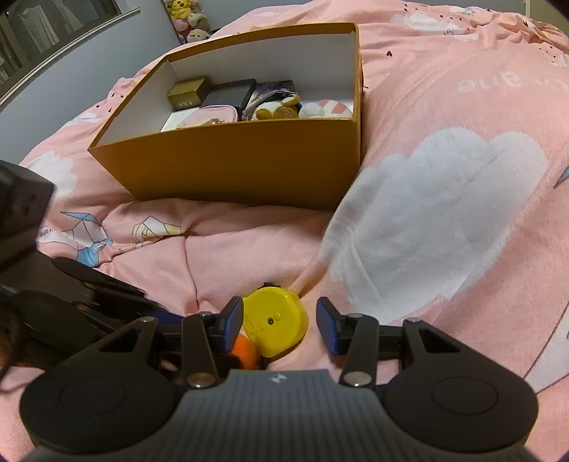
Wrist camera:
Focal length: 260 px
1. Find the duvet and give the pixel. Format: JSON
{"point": [444, 213]}
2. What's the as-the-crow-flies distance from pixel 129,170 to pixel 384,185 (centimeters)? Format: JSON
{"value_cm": 26.7}
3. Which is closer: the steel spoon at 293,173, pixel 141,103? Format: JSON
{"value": null}
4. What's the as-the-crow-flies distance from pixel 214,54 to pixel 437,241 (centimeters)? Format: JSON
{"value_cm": 37.8}
